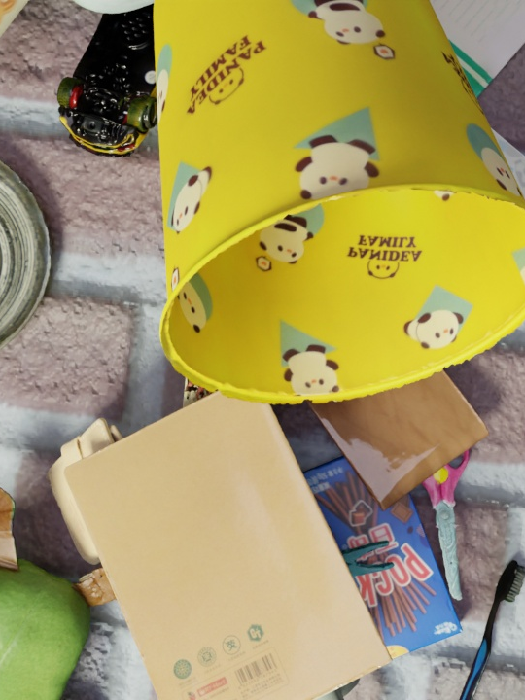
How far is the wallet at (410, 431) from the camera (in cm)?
66.7
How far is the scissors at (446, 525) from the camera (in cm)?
67.8
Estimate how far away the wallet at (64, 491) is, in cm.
64.9
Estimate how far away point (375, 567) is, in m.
0.67
